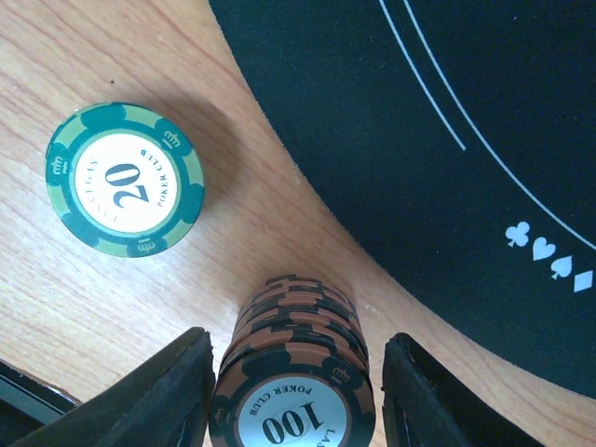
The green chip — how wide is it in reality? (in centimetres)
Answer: roughly 4.0 cm
